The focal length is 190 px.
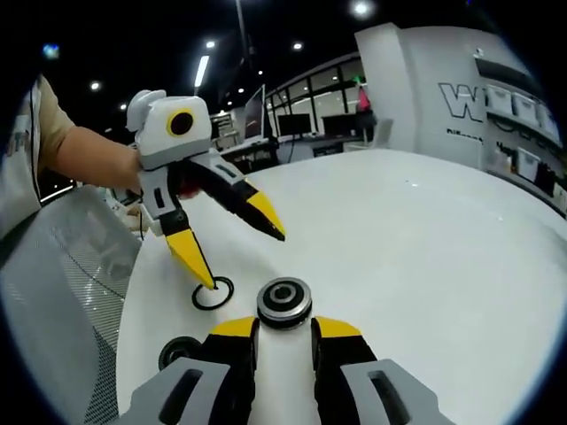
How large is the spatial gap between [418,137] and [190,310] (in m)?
2.093

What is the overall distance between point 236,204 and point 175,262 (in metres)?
0.135

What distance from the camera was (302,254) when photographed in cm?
20.4

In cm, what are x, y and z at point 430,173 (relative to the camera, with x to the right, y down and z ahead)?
(44.6, -16.0, 43.6)

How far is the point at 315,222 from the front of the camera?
0.867ft

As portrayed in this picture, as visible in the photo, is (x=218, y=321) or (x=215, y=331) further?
(x=218, y=321)

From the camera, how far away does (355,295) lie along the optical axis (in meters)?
0.143

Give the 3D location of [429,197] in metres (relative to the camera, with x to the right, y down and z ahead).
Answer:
(0.282, -0.053, 0.286)

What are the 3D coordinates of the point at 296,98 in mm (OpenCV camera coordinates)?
(216, -2681, 3321)

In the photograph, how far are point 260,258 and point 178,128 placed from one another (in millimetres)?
161

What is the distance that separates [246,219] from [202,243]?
12.2 centimetres

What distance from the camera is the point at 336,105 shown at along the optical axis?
274.7 centimetres

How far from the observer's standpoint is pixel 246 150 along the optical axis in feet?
2.200

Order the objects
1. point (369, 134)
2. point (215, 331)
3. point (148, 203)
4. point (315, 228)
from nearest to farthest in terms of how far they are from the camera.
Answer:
1. point (215, 331)
2. point (148, 203)
3. point (315, 228)
4. point (369, 134)

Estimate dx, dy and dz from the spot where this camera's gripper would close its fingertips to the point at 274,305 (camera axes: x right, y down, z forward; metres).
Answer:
(-0.013, -0.003, 0.001)

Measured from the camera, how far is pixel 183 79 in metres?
2.131

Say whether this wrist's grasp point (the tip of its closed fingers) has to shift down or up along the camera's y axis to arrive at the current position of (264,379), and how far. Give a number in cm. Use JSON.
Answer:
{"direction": "down", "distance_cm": 3.9}

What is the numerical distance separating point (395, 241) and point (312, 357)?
6.40 inches

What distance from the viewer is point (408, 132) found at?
143.0 cm

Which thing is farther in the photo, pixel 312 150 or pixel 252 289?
pixel 312 150

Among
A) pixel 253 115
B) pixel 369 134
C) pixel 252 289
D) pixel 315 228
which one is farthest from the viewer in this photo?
pixel 369 134

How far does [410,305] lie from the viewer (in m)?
0.119

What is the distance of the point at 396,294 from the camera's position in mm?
132

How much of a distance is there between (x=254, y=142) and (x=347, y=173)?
0.368m

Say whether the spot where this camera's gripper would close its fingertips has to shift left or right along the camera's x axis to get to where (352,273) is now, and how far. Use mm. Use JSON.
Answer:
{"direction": "right", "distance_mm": 59}

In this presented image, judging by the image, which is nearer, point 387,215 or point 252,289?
point 252,289

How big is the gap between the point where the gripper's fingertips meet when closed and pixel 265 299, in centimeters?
2.2
